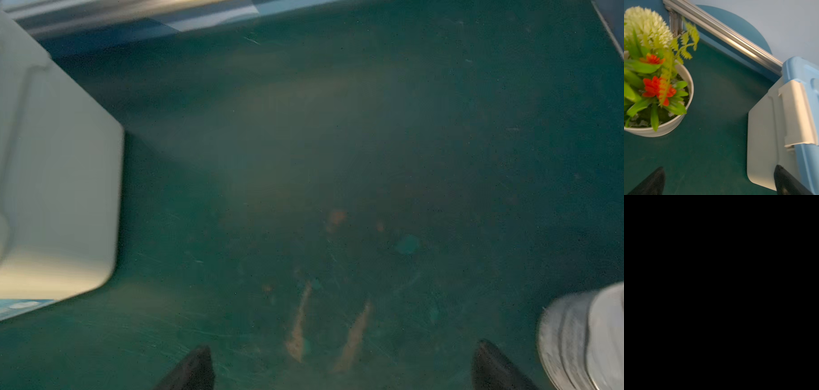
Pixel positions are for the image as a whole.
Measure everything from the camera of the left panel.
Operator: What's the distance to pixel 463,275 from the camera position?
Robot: 0.239 m
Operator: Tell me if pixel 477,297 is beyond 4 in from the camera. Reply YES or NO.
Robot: YES
